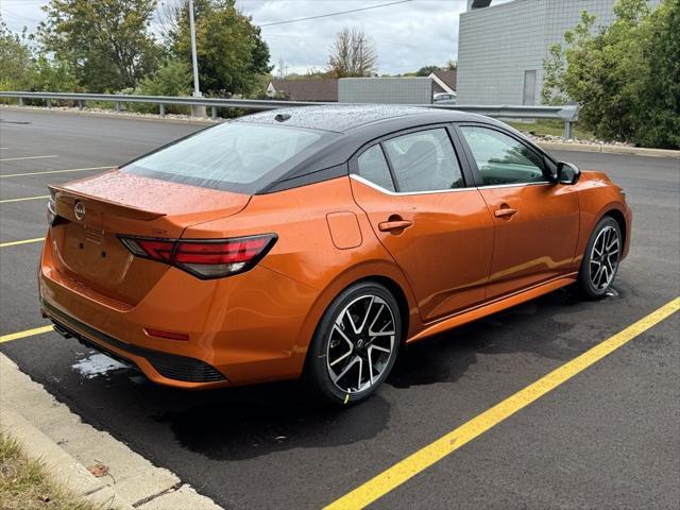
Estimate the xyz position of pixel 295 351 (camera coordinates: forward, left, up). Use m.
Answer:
(3.40, 0.22, -0.47)

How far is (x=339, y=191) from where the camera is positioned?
3.66m

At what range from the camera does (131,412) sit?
12.2ft

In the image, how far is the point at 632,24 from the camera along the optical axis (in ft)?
59.8

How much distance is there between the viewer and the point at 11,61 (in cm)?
4788

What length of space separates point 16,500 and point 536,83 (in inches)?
1241

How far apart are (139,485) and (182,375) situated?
20.0 inches

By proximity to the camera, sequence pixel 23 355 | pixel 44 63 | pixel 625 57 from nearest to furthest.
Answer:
pixel 23 355, pixel 625 57, pixel 44 63

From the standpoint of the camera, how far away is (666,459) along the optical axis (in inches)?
130

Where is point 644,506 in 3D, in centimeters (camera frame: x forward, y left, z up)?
(296, -130, -108)

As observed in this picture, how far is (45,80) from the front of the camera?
3994 cm

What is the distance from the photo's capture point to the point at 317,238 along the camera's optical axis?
3430 mm

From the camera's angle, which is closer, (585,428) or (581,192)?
(585,428)

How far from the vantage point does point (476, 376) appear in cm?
423

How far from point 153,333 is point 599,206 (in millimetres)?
3666

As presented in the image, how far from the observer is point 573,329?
499cm

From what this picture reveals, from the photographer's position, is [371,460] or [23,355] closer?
[371,460]

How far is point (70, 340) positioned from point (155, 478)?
6.35 feet

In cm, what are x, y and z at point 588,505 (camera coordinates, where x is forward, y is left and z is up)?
(297, -106, -107)

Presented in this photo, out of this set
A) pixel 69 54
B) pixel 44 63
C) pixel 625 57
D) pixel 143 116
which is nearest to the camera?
pixel 625 57

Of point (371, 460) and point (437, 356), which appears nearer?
point (371, 460)

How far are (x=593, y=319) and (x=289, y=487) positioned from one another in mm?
3062

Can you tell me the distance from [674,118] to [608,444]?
13.9 metres
